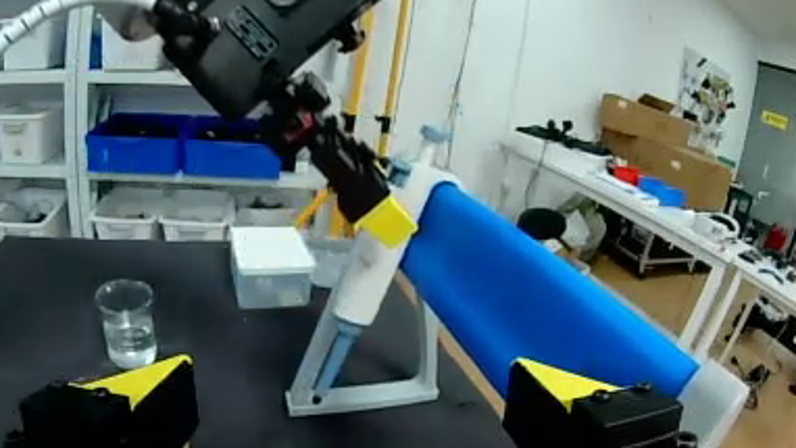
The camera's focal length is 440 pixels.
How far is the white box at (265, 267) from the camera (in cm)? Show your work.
Actual size ≈ 10.8 cm
Opposite edges: (232, 267), (313, 267)
Size in pixels = 313 - 232 = 81 px
Distance = focal length · actual size / size in pixels = 440 · 10.8 / 81 = 58.7 cm
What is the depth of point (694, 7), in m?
2.929
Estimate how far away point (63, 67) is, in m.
1.562
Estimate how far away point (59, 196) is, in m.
1.769
